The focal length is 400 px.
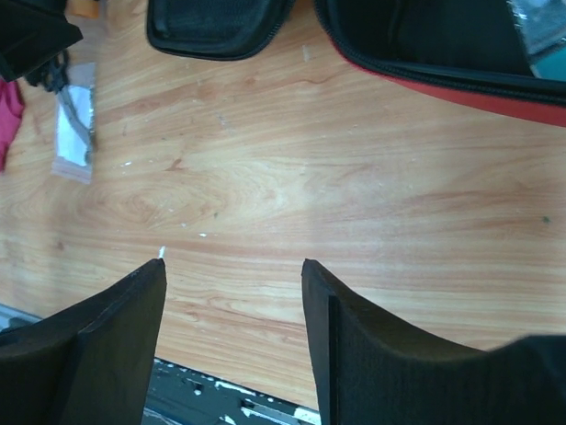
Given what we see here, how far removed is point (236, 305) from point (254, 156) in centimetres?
13.1

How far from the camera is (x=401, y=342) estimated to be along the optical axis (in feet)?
0.234

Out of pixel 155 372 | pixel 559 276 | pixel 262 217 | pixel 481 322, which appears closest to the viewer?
pixel 559 276

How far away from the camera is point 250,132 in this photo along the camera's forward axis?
0.314 m

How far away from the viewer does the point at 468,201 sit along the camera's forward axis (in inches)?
9.29

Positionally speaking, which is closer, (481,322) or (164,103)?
(481,322)

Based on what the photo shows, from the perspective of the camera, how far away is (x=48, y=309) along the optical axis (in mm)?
554

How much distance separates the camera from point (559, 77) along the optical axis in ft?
0.640

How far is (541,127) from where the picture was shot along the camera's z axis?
0.699 feet

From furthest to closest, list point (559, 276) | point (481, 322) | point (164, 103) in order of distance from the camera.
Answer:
1. point (164, 103)
2. point (481, 322)
3. point (559, 276)

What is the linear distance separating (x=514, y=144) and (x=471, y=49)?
5.6cm

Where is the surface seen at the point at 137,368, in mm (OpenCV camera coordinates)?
(-40, 43, 105)

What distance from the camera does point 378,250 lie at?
26.9cm

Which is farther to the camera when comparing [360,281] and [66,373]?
[360,281]

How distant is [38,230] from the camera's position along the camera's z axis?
0.544 metres

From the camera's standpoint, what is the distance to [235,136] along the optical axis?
1.058 ft

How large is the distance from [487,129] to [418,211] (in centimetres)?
5.9

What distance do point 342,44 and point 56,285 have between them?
0.526m

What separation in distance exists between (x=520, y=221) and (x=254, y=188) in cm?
18.1

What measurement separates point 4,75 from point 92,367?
34.7 centimetres

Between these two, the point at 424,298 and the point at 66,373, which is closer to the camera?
the point at 66,373

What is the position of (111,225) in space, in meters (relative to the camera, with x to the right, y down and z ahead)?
(-0.197, 0.015, 0.437)

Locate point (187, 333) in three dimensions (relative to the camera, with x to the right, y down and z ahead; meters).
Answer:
(-0.095, 0.120, 0.386)
